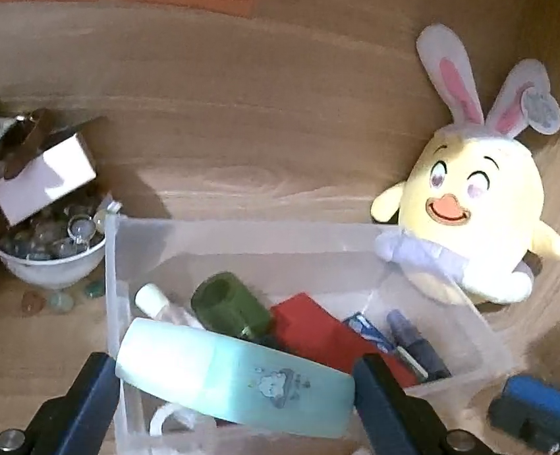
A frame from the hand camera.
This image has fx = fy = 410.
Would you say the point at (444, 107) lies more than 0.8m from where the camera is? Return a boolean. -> False
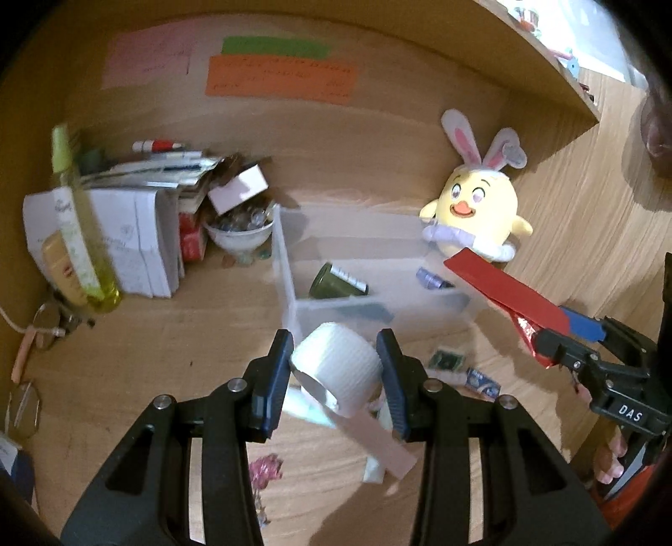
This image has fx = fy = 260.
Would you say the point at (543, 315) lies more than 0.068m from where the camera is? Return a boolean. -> True
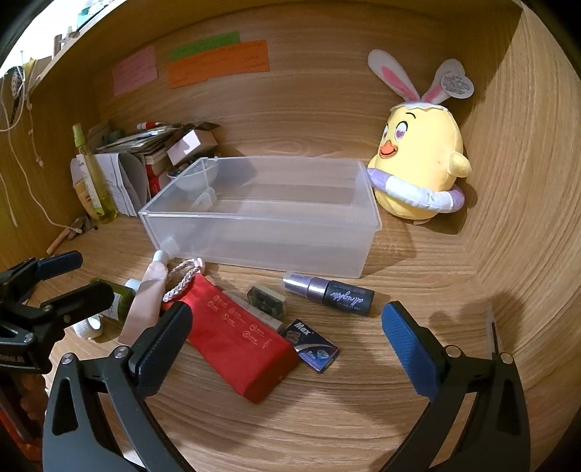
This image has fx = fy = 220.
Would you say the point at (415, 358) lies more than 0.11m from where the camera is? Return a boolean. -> False
